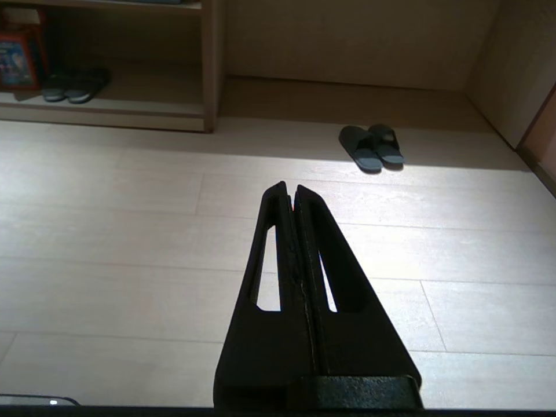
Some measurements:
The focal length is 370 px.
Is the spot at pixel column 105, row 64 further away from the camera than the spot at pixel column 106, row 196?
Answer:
Yes.
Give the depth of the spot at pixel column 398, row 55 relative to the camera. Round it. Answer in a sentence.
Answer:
The z-distance from the camera to the spot at pixel column 398, row 55 is 174 centimeters.
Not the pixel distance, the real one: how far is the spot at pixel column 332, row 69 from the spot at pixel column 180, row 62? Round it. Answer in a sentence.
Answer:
The real-world distance between the spot at pixel column 332, row 69 and the spot at pixel column 180, row 62 is approximately 71 centimeters.
